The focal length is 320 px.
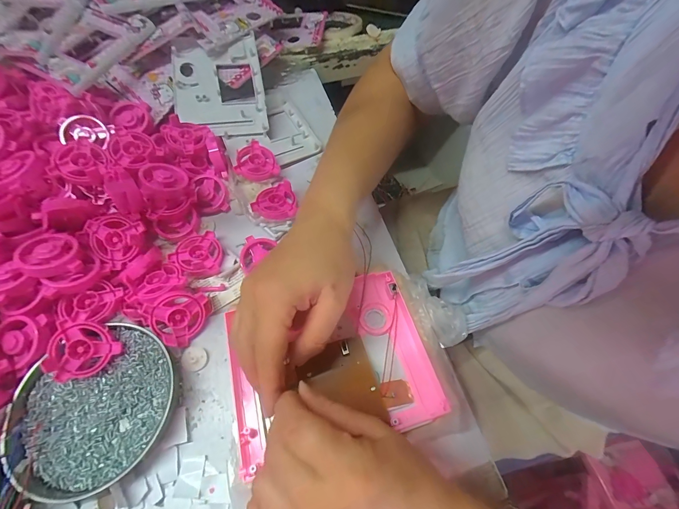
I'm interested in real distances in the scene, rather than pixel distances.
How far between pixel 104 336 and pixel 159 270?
0.077 m

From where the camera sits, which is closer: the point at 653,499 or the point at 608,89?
the point at 608,89

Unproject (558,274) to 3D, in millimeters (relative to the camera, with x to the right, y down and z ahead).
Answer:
(139, 13, 200)

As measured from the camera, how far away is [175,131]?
39.9cm

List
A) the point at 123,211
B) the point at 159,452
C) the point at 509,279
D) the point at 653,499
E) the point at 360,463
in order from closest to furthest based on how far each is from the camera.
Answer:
the point at 360,463, the point at 509,279, the point at 159,452, the point at 123,211, the point at 653,499

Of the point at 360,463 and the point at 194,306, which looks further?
the point at 194,306

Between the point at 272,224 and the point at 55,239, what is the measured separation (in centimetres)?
21.4

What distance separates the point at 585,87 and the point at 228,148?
386mm

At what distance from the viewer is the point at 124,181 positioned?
0.318 meters

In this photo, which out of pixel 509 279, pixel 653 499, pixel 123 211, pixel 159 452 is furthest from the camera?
pixel 653 499

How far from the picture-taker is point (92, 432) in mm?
277

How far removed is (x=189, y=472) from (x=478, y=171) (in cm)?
35.5

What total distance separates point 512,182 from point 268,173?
0.277m

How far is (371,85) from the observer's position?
317 mm

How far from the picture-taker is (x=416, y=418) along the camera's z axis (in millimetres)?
254

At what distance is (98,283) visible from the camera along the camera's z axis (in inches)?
12.40

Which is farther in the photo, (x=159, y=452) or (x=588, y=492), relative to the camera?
(x=588, y=492)

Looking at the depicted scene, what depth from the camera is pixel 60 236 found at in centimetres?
31.8

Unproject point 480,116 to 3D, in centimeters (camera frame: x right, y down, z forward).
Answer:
(11.6, -11.4, 26.0)

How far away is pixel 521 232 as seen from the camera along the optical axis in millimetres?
223

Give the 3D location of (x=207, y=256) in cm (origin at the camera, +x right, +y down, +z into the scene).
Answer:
(-14.5, 0.3, 34.8)

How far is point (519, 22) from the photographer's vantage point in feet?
0.680

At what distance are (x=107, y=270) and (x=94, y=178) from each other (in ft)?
0.326
